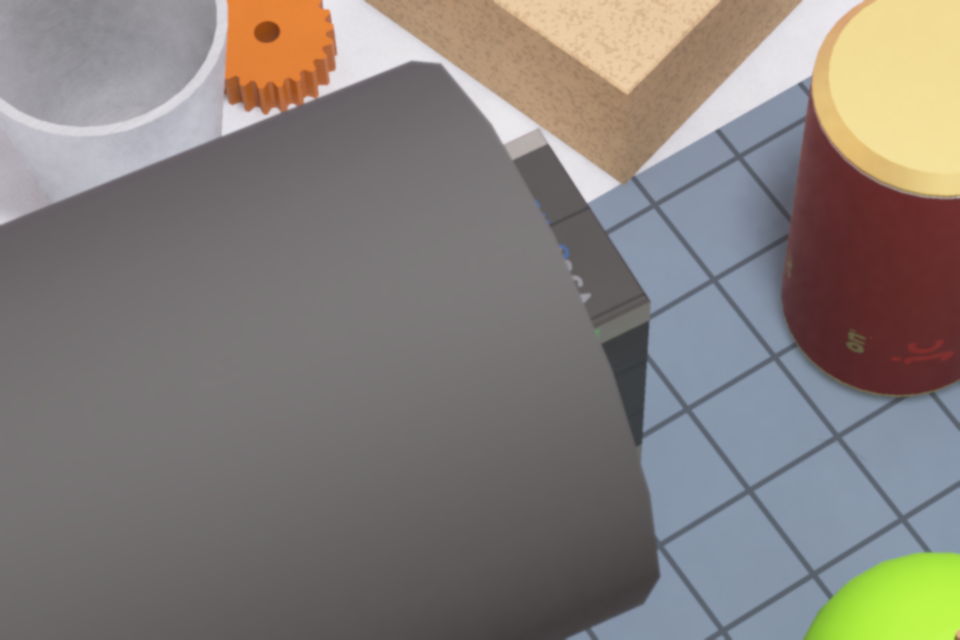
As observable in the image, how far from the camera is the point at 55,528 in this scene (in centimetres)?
38.3

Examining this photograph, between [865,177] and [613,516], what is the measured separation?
323 mm

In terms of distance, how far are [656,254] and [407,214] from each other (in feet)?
1.443

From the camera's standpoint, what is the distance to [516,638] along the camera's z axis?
417mm

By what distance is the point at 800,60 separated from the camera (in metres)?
0.868

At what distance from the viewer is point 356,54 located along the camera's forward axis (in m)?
0.873

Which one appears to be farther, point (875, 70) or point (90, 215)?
point (875, 70)

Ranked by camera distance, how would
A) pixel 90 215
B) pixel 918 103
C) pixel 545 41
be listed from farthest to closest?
pixel 545 41
pixel 918 103
pixel 90 215

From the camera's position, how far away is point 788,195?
0.844m

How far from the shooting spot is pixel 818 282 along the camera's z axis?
0.774 meters

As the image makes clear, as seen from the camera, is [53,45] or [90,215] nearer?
[90,215]

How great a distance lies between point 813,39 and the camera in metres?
0.872

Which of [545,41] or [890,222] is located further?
[545,41]

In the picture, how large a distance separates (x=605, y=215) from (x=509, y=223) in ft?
1.460

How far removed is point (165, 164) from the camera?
428mm

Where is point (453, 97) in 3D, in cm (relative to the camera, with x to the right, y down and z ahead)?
(-0.4, -3.3, 41.5)

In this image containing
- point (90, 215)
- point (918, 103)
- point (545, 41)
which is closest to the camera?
point (90, 215)

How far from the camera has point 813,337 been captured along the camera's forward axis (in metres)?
0.800

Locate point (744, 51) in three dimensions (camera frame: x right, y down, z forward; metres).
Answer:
(0.083, -0.084, 0.862)

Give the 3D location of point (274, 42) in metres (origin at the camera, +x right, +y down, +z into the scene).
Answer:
(-0.064, -0.086, 0.858)

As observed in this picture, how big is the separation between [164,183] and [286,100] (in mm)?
449

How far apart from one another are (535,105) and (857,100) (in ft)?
0.514

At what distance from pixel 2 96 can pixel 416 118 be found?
16.14 inches
